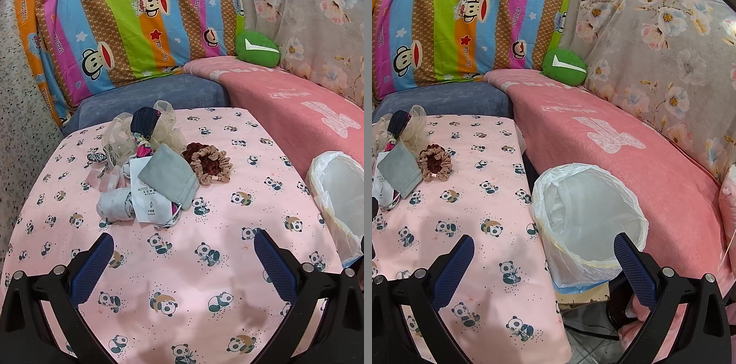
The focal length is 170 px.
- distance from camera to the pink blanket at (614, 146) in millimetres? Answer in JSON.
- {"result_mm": 511}
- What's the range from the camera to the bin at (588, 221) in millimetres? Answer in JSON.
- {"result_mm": 486}
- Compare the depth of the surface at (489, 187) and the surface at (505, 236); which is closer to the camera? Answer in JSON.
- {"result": "surface at (505, 236)"}
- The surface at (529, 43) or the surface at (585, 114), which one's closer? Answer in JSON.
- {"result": "surface at (585, 114)"}
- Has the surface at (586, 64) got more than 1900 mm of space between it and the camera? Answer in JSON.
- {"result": false}
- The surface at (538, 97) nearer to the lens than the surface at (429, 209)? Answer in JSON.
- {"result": false}
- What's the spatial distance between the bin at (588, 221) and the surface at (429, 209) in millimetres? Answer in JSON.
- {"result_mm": 406}
